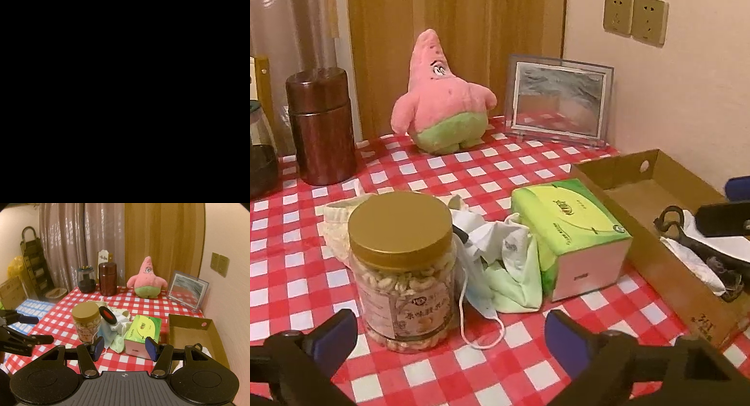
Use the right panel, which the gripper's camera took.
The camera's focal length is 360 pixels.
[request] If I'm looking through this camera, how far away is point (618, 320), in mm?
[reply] Around 389 millimetres.
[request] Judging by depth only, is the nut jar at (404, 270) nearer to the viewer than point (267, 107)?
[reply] Yes.
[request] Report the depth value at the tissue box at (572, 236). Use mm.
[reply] Around 379 millimetres.
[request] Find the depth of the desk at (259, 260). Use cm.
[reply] Around 42.0 centimetres.
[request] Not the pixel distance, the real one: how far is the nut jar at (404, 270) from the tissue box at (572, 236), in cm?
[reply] Around 18.4 centimetres.
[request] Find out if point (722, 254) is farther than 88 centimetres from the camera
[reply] No.
